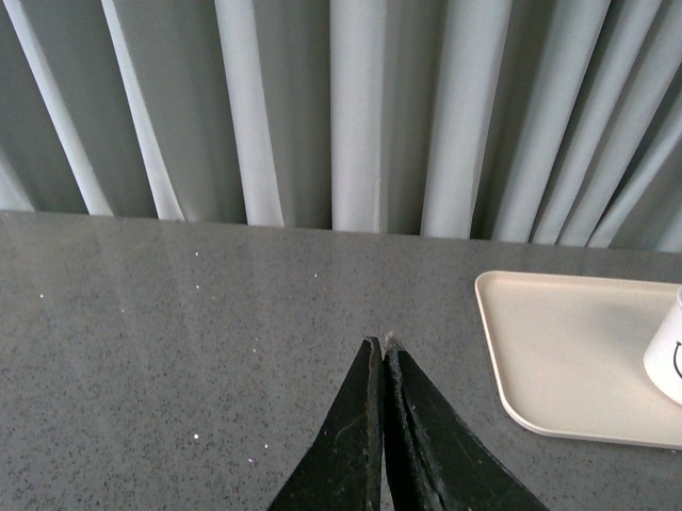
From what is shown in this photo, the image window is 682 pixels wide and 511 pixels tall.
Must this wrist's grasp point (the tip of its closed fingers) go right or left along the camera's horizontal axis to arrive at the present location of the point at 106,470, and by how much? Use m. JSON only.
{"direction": "left", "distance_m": 0.184}

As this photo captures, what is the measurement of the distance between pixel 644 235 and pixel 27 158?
0.914 metres

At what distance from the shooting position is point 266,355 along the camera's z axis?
415 millimetres

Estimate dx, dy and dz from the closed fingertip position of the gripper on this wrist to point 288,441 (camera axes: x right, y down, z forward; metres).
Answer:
(-0.050, 0.121, 0.234)

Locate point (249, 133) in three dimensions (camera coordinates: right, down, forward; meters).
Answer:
(-0.115, -0.163, 0.540)

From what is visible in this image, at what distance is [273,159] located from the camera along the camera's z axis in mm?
550

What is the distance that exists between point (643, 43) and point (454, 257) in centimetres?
30.4

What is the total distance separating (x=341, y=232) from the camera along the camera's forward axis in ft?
2.033

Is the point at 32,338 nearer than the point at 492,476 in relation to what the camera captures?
No

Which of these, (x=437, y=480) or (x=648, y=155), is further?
(x=648, y=155)

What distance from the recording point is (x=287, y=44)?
0.488 meters

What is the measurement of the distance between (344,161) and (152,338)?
311 millimetres

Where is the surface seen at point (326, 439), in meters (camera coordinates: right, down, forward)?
(-0.002, 0.028, 0.067)

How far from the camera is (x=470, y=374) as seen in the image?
1.301ft

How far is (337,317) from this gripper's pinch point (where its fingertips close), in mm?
362

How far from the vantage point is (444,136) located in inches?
20.45

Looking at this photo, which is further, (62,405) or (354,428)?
(62,405)

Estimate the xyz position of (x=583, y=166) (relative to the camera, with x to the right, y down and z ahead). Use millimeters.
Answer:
(295, -116, 511)

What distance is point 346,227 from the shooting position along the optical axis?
62.0 centimetres

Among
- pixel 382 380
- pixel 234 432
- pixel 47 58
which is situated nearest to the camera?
pixel 382 380

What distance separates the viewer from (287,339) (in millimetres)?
434

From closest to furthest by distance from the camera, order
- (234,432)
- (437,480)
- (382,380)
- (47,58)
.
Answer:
(437,480) → (382,380) → (234,432) → (47,58)

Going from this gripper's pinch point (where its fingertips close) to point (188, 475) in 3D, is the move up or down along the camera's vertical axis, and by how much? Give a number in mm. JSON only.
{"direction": "down", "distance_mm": 136}

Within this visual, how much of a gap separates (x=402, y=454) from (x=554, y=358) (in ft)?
1.303

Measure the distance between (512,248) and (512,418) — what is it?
0.955 ft

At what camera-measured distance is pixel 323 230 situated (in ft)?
2.054

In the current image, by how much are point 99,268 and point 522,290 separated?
0.527m
